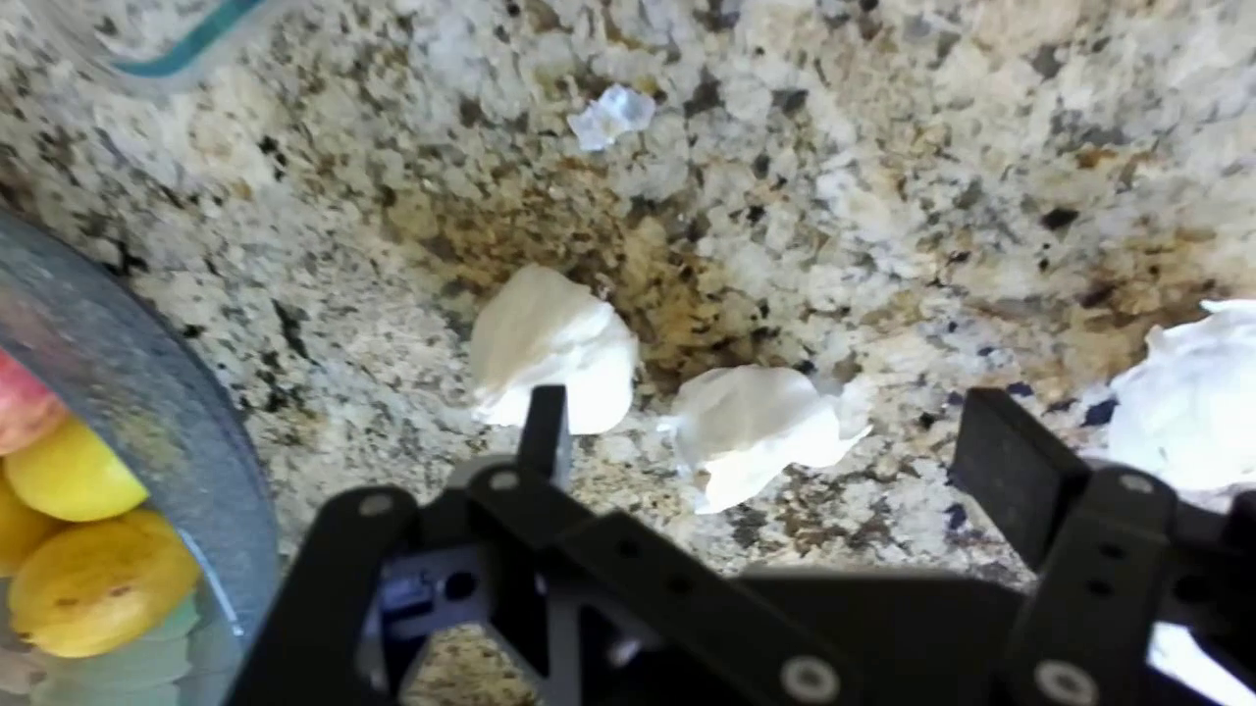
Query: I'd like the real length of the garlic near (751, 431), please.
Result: 71 millimeters
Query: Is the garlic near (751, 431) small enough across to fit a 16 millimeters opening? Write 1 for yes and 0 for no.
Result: 0
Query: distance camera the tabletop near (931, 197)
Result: 214 millimeters
